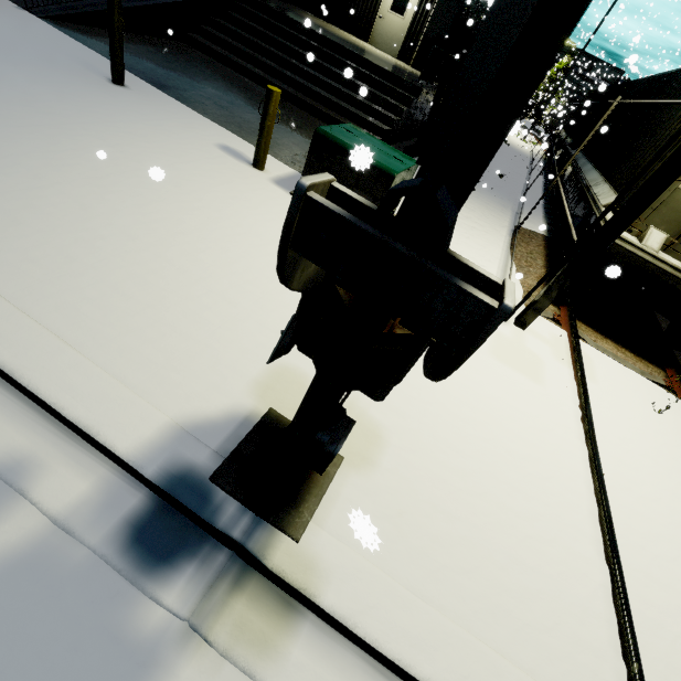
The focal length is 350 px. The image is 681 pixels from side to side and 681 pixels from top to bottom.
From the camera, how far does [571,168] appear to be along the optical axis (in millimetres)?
12893

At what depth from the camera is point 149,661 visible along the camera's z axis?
71.4 inches

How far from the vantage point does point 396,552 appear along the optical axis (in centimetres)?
239

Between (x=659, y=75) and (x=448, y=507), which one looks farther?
(x=659, y=75)

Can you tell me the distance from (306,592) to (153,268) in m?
2.99

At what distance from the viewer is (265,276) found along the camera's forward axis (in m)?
3.96

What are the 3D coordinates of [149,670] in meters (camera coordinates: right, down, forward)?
(-0.98, 1.69, 1.79)

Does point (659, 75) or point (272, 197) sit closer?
point (272, 197)

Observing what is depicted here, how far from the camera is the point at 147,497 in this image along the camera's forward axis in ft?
7.37

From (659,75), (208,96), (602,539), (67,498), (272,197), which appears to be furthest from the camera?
(659,75)

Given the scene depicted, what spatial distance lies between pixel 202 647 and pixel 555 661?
2.20 meters

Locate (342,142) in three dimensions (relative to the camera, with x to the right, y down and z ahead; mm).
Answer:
(28, -2808, 5024)

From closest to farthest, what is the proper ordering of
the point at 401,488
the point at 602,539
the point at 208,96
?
the point at 401,488
the point at 602,539
the point at 208,96

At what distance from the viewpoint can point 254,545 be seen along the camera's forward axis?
208 centimetres

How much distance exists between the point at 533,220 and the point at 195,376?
11154mm

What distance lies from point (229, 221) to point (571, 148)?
18.6 metres

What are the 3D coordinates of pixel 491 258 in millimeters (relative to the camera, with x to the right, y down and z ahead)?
(3154, -1706, 7408)

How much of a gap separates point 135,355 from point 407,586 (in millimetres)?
2507

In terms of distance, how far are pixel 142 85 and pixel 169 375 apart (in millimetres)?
6827

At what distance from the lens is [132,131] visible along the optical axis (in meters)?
5.18

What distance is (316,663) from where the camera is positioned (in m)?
1.99

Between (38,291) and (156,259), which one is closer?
(38,291)

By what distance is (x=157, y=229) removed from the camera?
3821 millimetres
